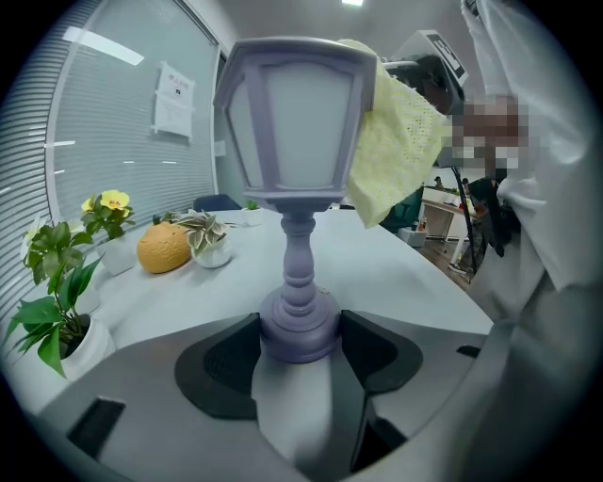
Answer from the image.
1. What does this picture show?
It shows a wide-angle view of a gripper at the base of a lantern-style lamp on a white table in an office, with potted plants nearby.
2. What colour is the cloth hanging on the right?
Pale yellow.
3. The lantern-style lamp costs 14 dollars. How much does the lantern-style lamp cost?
The lamp costs 14 dollars.
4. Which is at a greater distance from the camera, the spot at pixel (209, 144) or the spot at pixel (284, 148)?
the spot at pixel (209, 144)
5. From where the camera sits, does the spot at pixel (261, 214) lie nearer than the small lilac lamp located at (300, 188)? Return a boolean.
false
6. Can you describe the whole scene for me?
A gripper is around the base of a lantern-shaped lamp on a white table, with a cloth held against the lamp's side. Potted plants and a round orange object sit to the left, near a glass partition with blinds and a posted paper. On the right is someone in pale clothing, with more of the office behind.
